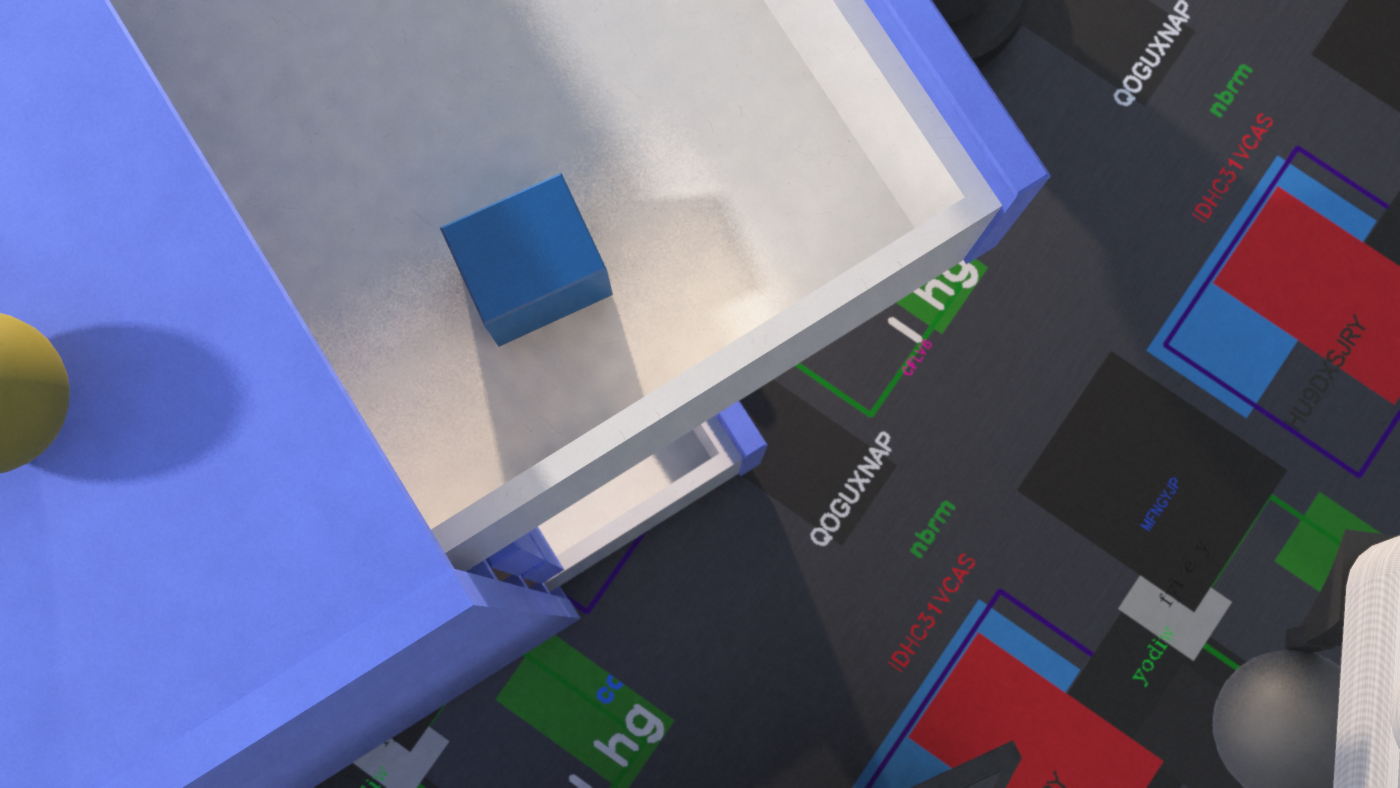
[request] How distant is the block near (528, 260) from the ball near (1280, 721)?
Options: 0.965 metres | 0.310 metres | 0.176 metres | 0.547 metres
[reply] 0.310 metres
[request] Compute the depth of the ball near (1280, 721) in camera coordinates.
Options: 0.588 metres | 1.033 metres | 1.815 metres
[reply] 0.588 metres
[request] Let me know the depth of the point at (1365, 8).
Options: 0.925 metres | 0.459 metres
[reply] 0.925 metres
